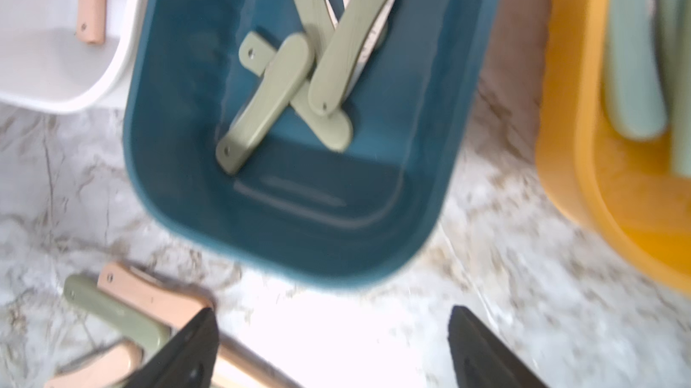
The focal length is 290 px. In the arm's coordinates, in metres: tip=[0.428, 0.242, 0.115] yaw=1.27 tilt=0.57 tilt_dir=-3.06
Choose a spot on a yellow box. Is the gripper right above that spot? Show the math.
Yellow box: at (675, 223)
Spot straight below the gripper: (352, 288)
Offset right in the image ≈ 0.161 m
Offset up in the image ≈ 0.023 m
Image right, in the arm's axes = (cos(yaw), sin(yaw)) = (cos(1.27), sin(1.27)) = (0.296, 0.955)
Image up, in the arm's axes = (-sin(yaw), cos(yaw)) = (-0.955, 0.296)
Move = offset right * image right + offset up * image up = 0.161 * (0.296, 0.955) + 0.023 * (-0.955, 0.296) = (0.026, 0.161) m
Goal = tip + move = (0.428, 0.242) + (0.026, 0.161) = (0.454, 0.403) m
Length of the move = sqrt(0.026^2 + 0.161^2) = 0.163 m
Lined up (within 0.02 m)? 0.163 >= 0.02, so no
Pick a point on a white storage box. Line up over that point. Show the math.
White storage box: at (9, 49)
Spot straight below the gripper: (352, 288)
Offset right in the image ≈ -0.263 m
Offset up in the image ≈ 0.133 m
Image right, in the arm's axes = (cos(yaw), sin(yaw)) = (cos(1.27), sin(1.27)) = (0.296, 0.955)
Image up, in the arm's axes = (-sin(yaw), cos(yaw)) = (-0.955, 0.296)
Move = offset right * image right + offset up * image up = -0.263 * (0.296, 0.955) + 0.133 * (-0.955, 0.296) = (-0.205, -0.212) m
Goal = tip + move = (0.428, 0.242) + (-0.205, -0.212) = (0.223, 0.030) m
Length of the move = sqrt((-0.205)^2 + (-0.212)^2) = 0.295 m
Lined up before the move (within 0.02 m)? 0.295 >= 0.02, so no
